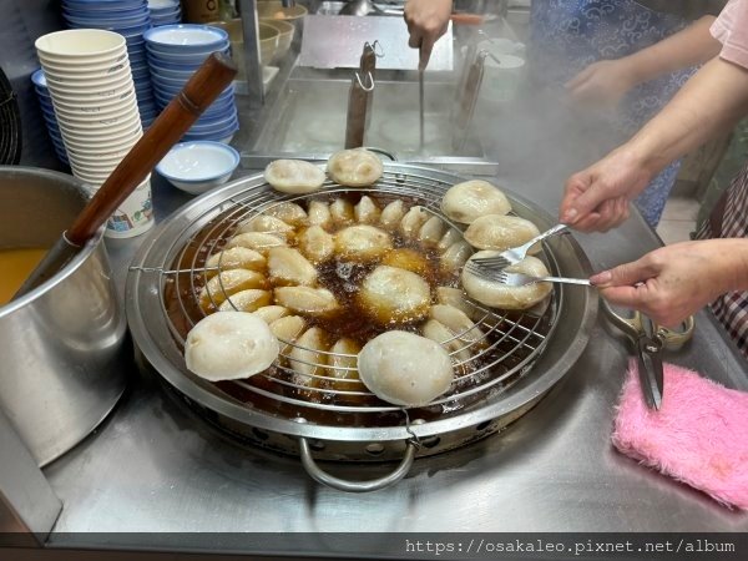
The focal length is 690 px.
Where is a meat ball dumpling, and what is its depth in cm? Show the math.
Location: (230, 347)
Opposite edges: (185, 350), (277, 342)
Apparent span = sqrt((277 - 185)^2 + (350 - 342)^2) = 92 px
Physical span: about 8.5 cm
Depth = focal length * physical span / apparent span = 690 * 8.5 / 92 = 63.8 cm
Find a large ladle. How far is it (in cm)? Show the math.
Location: (136, 165)
Opposite edges: (16, 297), (228, 57)
Apparent span = sqrt((228 - 16)^2 + (297 - 57)^2) = 320 px
Physical span: about 26.6 cm
Depth = focal length * physical span / apparent span = 690 * 26.6 / 320 = 57.4 cm
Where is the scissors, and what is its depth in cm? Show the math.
Location: (651, 348)
Opposite edges: (640, 312), (660, 407)
Apparent span = sqrt((660 - 640)^2 + (407 - 312)^2) = 97 px
Physical span: about 10.4 cm
Depth = focal length * physical span / apparent span = 690 * 10.4 / 97 = 74.0 cm
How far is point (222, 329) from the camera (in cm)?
64.6
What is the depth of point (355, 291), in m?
0.779
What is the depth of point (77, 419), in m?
0.631
